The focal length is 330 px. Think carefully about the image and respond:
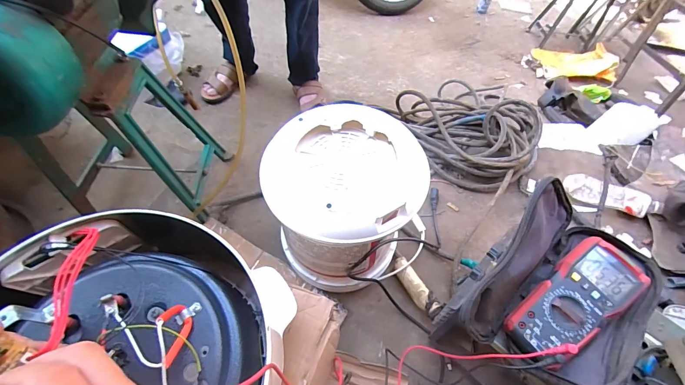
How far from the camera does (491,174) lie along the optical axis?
0.88m

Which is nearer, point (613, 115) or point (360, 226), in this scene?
point (360, 226)

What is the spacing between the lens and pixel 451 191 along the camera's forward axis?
2.897 feet

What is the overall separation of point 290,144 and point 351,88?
33.87 inches

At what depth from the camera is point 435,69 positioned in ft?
4.84

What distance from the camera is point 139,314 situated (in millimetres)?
302

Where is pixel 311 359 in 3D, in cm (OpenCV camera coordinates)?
(-4.3, 23.6, 46.7)

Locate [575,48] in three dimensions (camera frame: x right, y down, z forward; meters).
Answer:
(1.240, -0.768, 1.764)

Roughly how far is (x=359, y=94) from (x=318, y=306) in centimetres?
97.6

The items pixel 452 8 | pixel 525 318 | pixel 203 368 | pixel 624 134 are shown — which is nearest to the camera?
pixel 203 368

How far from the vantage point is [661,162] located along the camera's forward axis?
3.117 ft

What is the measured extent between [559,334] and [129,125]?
67.8 centimetres

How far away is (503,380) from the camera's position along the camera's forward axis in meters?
0.59

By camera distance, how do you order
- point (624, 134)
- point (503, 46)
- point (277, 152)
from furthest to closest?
point (503, 46)
point (624, 134)
point (277, 152)

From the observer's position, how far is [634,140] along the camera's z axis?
1.03 meters

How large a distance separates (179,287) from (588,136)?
128.2 cm

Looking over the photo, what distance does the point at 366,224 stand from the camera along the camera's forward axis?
17.80 inches

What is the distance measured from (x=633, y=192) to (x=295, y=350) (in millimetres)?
910

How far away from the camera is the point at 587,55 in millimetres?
1671

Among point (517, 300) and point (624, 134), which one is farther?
point (624, 134)

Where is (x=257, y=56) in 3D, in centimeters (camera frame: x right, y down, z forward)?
(-34.6, -55.7, 135.4)

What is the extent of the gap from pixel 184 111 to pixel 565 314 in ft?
2.48
